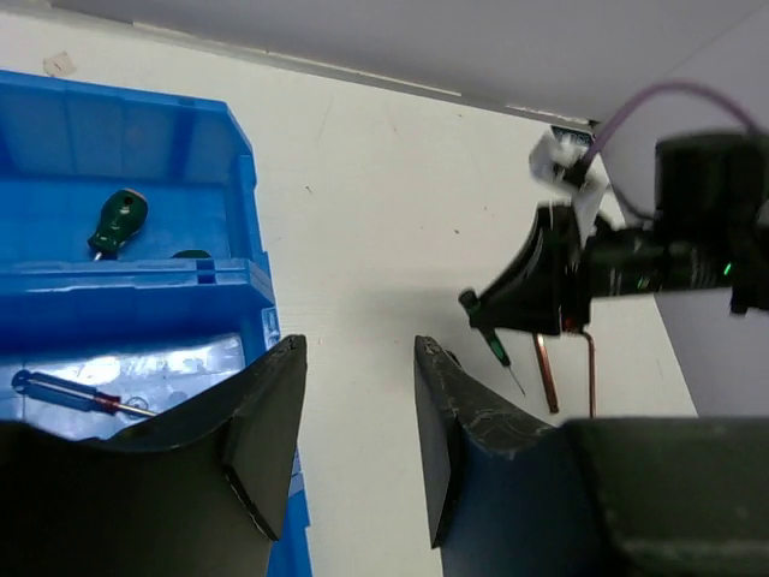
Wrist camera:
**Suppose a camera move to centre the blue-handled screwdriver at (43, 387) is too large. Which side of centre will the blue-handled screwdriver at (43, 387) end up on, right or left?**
right

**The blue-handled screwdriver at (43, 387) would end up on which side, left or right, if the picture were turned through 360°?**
left

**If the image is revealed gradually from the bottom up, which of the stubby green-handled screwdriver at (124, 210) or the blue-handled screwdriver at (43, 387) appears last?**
the stubby green-handled screwdriver

